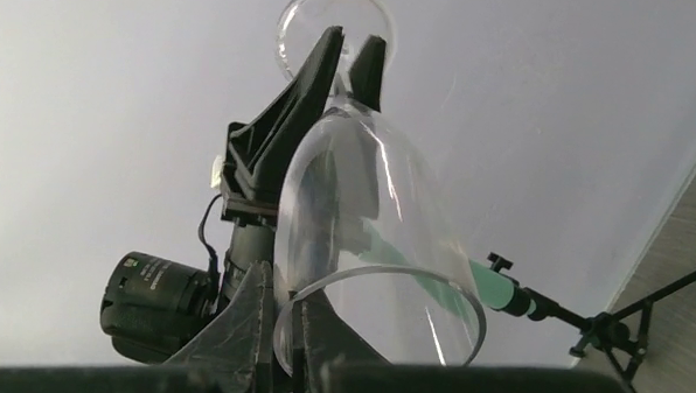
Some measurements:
The nearer to the camera, of the spot at pixel (x=686, y=355) and the spot at pixel (x=626, y=34), is the spot at pixel (x=686, y=355).
The nearer to the camera, of the spot at pixel (x=402, y=34) and the spot at pixel (x=682, y=358), is the spot at pixel (x=682, y=358).
The actual distance between the spot at pixel (x=402, y=34) and the spot at pixel (x=180, y=223) is close to 39.8 cm.
